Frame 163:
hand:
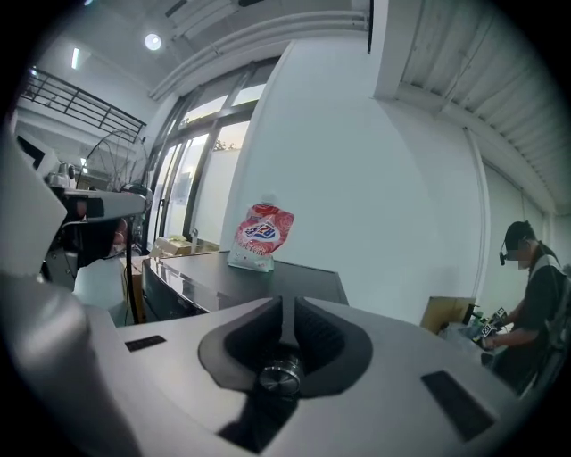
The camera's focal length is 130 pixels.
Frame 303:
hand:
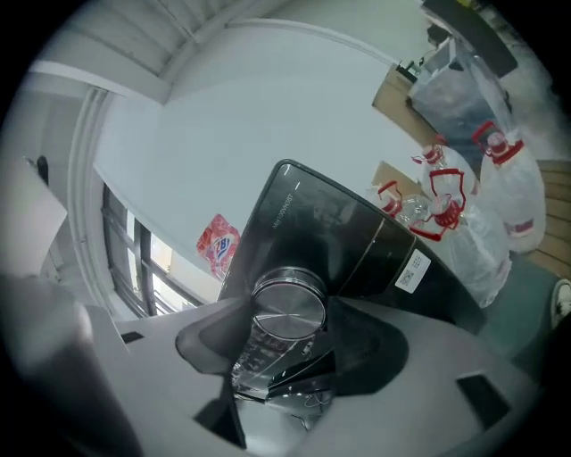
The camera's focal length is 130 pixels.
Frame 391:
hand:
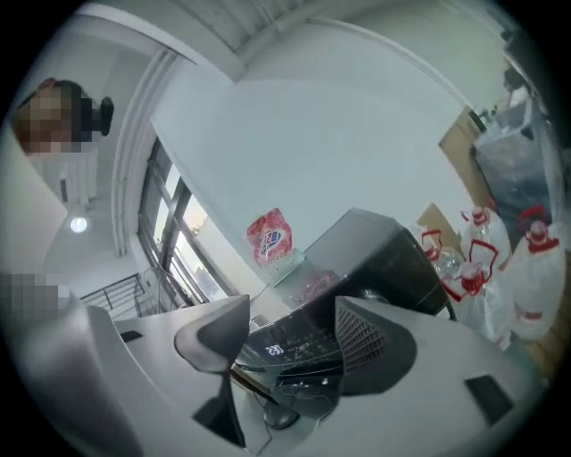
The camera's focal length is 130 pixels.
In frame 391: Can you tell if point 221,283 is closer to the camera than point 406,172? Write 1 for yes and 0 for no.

0

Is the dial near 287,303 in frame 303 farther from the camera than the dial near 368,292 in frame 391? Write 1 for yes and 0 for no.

0

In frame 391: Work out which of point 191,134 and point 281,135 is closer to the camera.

point 281,135

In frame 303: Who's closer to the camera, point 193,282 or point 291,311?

point 291,311

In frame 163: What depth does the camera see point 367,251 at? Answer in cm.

84.5

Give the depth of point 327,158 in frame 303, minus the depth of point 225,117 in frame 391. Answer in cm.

-21.1

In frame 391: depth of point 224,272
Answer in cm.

188.0

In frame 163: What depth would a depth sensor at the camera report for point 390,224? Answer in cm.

81.1

